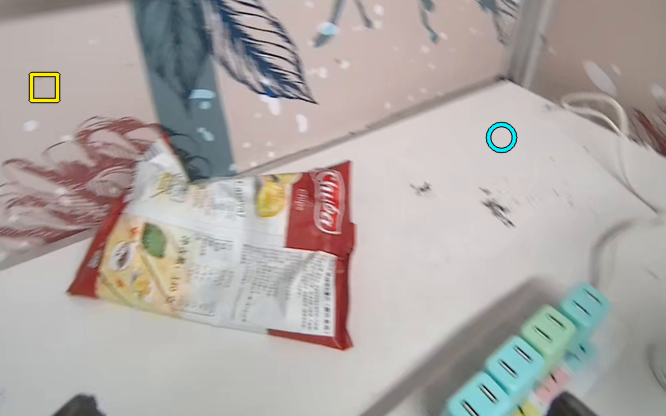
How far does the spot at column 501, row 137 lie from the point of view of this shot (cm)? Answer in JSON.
{"result_cm": 68}
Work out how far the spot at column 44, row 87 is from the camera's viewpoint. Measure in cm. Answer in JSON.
{"result_cm": 45}
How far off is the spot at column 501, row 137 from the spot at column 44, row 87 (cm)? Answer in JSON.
{"result_cm": 60}
